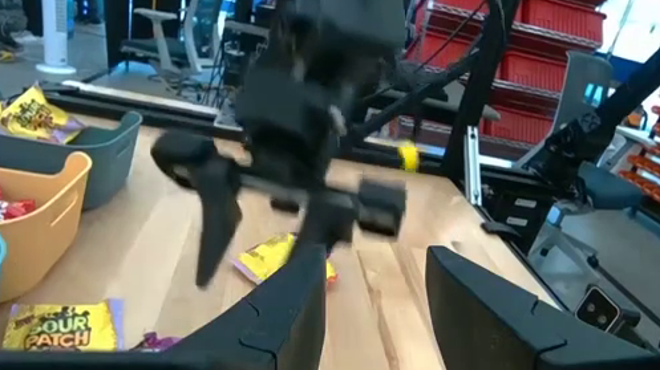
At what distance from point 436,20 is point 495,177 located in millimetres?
2371

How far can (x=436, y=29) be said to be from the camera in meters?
2.95

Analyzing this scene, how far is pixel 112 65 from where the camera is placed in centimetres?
355.5

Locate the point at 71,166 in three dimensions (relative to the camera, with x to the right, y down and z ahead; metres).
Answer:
(-0.238, -0.017, 0.402)

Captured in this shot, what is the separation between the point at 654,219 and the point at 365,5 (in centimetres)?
449.9

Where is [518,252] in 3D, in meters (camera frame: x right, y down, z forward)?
(0.269, 0.097, 0.602)

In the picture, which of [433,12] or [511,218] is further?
[433,12]

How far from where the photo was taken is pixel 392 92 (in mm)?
1187

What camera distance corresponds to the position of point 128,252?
411 mm

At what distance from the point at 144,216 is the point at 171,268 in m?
0.10

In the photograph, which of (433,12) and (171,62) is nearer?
(433,12)

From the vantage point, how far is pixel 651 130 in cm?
381.1

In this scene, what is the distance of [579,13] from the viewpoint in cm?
309.7

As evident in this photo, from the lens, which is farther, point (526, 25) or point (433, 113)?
point (526, 25)

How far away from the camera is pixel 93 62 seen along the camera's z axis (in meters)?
3.75

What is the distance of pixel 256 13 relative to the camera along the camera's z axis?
3.985ft

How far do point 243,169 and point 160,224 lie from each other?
0.670 feet
